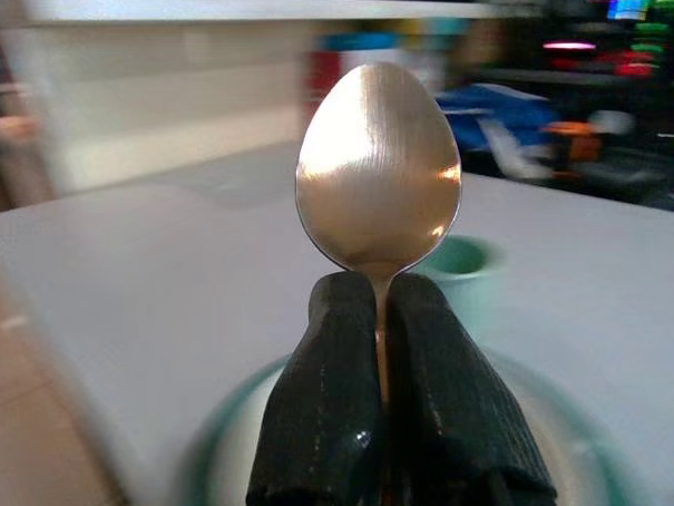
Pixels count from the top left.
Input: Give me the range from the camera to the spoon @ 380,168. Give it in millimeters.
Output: 119 millimeters
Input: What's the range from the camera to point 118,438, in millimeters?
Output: 293 millimeters
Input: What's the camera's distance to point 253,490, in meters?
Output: 0.060 meters
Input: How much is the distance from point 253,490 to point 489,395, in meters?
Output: 0.035 meters
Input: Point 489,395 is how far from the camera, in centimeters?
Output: 6.5 centimeters
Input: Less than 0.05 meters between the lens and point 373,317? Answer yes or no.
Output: no
